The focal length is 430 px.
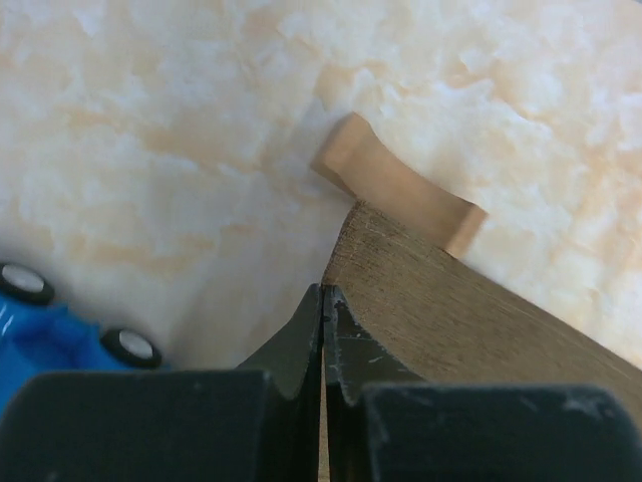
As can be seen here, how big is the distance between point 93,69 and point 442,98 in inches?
5.90

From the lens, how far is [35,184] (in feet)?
0.56

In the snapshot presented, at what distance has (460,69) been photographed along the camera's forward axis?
0.662ft

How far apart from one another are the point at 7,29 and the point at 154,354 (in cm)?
13.7

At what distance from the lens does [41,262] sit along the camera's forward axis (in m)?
0.17

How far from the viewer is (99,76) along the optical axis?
0.17m

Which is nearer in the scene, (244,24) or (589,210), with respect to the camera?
(244,24)

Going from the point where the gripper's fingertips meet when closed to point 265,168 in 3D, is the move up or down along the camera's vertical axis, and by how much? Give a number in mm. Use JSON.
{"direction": "up", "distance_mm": 51}

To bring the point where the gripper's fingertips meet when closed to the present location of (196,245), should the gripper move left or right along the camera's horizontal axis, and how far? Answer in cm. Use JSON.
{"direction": "left", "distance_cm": 5.5}

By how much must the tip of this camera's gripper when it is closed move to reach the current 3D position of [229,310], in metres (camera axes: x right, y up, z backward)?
(-0.042, -0.012, -0.044)

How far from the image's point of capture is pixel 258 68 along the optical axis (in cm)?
18.3

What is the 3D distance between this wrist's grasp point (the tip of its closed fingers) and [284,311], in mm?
54

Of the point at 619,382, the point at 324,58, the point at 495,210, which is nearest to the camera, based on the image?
the point at 324,58

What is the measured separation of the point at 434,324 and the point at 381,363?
0.14 m

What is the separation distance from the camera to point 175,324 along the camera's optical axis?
189mm

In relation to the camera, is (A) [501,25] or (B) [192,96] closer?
(B) [192,96]

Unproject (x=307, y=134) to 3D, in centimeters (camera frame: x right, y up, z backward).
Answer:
(-0.6, 4.7, -19.0)

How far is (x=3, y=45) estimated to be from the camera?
0.533 feet

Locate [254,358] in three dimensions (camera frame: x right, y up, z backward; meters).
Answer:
(-0.013, -0.024, -0.087)

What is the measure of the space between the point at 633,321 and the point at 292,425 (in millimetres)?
268

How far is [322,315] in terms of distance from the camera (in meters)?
0.12

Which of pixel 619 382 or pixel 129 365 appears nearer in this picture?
pixel 129 365

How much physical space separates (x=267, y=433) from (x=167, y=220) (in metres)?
0.16

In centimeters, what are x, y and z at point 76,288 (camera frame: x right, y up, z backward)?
(-10.1, -2.0, -17.9)

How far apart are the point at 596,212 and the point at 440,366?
0.383ft

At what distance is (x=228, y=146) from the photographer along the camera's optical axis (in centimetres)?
18.4

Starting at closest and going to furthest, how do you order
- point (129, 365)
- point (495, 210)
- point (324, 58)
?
point (129, 365) < point (324, 58) < point (495, 210)
